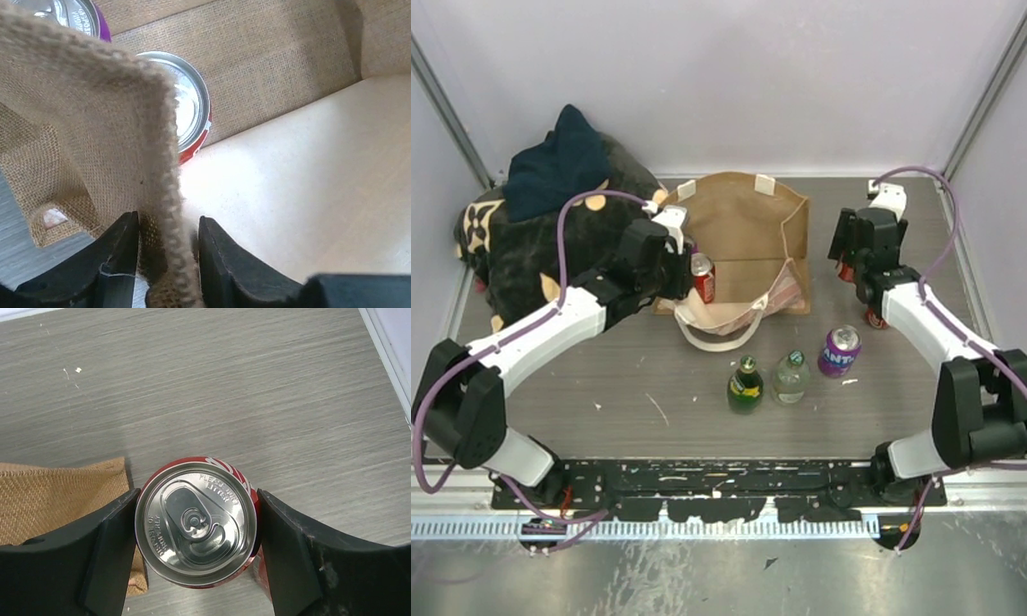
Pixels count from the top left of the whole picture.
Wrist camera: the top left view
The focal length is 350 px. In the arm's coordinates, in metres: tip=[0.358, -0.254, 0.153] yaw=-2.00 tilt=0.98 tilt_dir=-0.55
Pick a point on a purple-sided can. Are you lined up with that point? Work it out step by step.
Purple-sided can: at (60, 1)
Going straight down, the gripper lands at: (167, 221)
Gap right in the image: about -0.050 m
Gap up in the image: about 0.107 m
Image right, in the arm's axes = (cos(yaw), sin(yaw)) = (cos(-2.00), sin(-2.00)) = (-0.416, -0.909)
Image up, in the arm's axes = (-sin(yaw), cos(yaw)) = (0.909, -0.416)
Move = gap right * image right + gap up * image up = -0.050 * (-0.416, -0.909) + 0.107 * (0.909, -0.416) = (0.118, 0.001) m
Goal = tip + move = (0.358, -0.254) + (0.118, 0.001) = (0.476, -0.253) m
Distance to move = sqrt(0.118^2 + 0.001^2) = 0.118 m
Lined up (within 0.02 m)? 0.118 >= 0.02, so no
